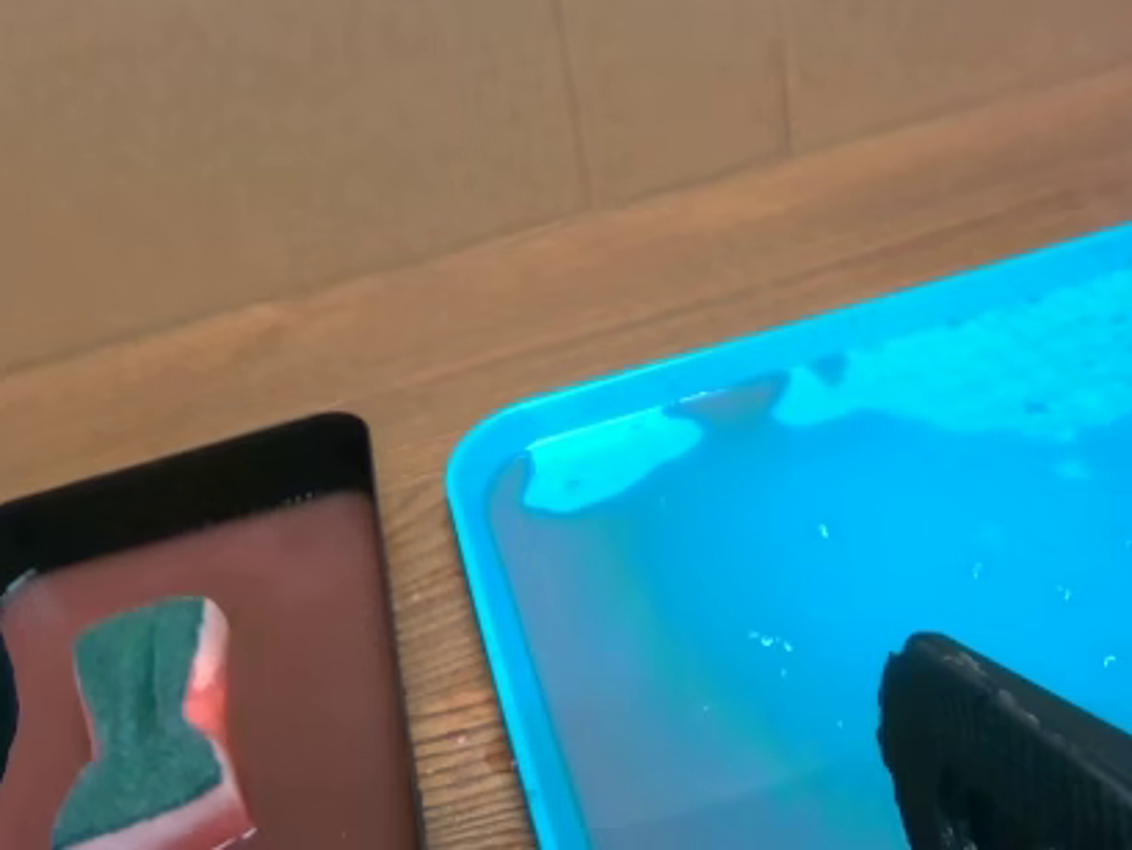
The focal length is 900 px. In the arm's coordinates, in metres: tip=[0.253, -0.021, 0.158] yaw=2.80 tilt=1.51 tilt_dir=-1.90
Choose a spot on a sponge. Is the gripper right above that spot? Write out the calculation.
Sponge: pixel (155, 798)
Going straight down, the gripper lands: below the picture
Gap right in the picture ≈ -0.114 m
Gap up in the picture ≈ 0.090 m
Picture right, in the arm's axes = (cos(yaw), sin(yaw)) = (cos(2.80), sin(2.80)) = (-0.942, 0.335)
Picture up, in the arm's axes = (-sin(yaw), cos(yaw)) = (-0.335, -0.942)
Move = gap right · picture right + gap up · picture up = -0.114 · (-0.942, 0.335) + 0.090 · (-0.335, -0.942) = (0.077, -0.123) m
New position = tip + move = (0.253, -0.021) + (0.077, -0.123) = (0.330, -0.144) m
Length of the move = √(0.077² + (-0.123)²) = 0.145 m
Lined up (within 0.02 m)? 0.145 ≥ 0.02, so no
